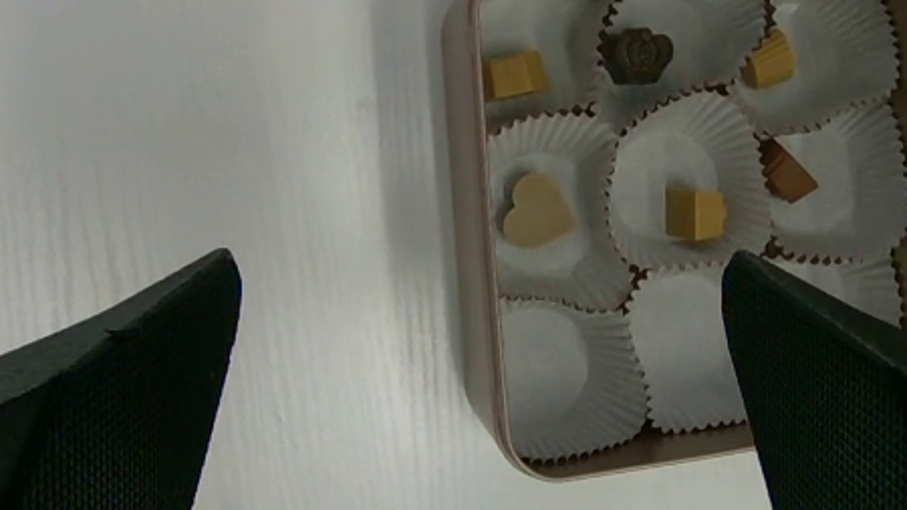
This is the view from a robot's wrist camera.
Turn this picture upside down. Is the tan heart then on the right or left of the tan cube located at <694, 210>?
right

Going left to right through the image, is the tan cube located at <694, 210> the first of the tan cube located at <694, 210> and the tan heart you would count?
no

